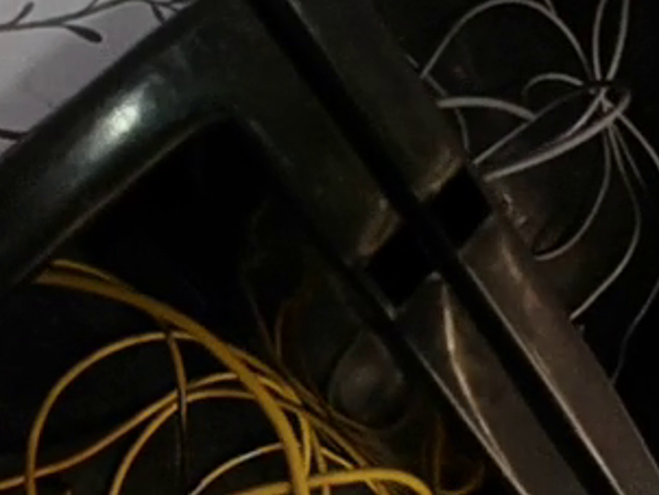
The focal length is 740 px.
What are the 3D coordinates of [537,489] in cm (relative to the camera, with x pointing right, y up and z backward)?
(2.8, -3.4, -9.6)

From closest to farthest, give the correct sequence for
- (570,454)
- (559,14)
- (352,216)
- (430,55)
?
(352,216)
(570,454)
(430,55)
(559,14)

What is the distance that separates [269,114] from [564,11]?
0.470 ft

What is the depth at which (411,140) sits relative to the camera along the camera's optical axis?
0.253 ft

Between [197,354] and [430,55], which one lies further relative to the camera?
[430,55]

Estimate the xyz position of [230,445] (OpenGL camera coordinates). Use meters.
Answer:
(-0.020, -0.042, -0.152)

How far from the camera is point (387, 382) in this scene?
3.87 inches

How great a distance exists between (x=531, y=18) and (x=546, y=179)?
43mm

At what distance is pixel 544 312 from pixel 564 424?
1.7cm

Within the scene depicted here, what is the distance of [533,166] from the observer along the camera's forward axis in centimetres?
18.7

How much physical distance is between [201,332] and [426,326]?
2.24 inches

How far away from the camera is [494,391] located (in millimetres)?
89

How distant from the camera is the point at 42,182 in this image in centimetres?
6.3

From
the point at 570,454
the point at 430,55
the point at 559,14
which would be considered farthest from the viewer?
the point at 559,14

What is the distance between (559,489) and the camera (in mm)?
98

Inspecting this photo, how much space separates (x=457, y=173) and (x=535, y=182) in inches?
4.53

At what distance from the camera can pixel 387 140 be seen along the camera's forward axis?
0.248ft

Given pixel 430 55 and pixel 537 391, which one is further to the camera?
pixel 430 55

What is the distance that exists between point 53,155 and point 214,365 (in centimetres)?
9.0

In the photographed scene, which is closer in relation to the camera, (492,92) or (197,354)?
(197,354)

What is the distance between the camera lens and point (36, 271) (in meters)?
0.064

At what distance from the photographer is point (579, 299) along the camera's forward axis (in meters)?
0.201

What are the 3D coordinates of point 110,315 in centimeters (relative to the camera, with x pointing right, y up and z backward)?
(-4.1, -1.3, -13.7)
